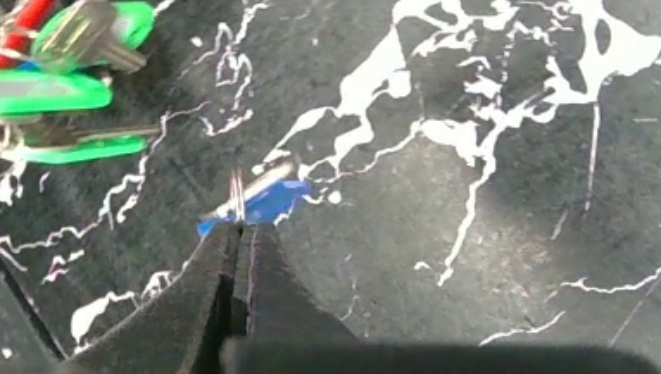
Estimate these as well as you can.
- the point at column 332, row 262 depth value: 25.4 centimetres.
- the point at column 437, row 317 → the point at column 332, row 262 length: 3.9 centimetres.
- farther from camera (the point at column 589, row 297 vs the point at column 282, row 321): The point at column 589, row 297.
